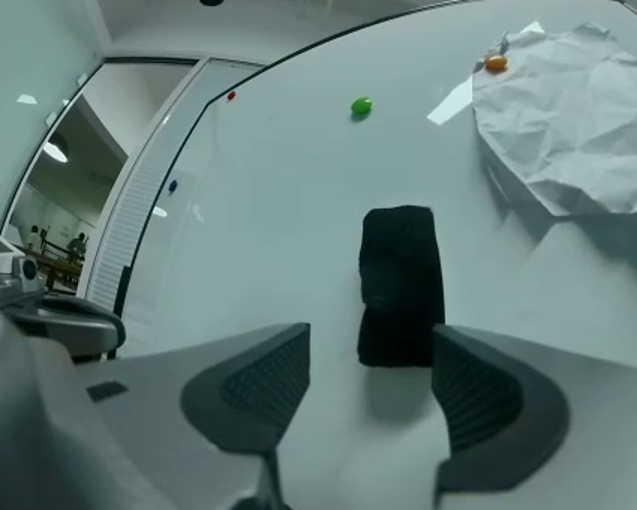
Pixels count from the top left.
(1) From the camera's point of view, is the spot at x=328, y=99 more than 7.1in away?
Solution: yes
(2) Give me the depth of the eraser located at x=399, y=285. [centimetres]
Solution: The depth is 13.5cm.
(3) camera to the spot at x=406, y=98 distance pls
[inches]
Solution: It's roughly 8.7in from the lens.
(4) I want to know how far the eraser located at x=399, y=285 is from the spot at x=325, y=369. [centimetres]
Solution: Just about 10.9cm.
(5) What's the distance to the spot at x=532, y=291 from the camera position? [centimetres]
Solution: It's about 11.7cm away.
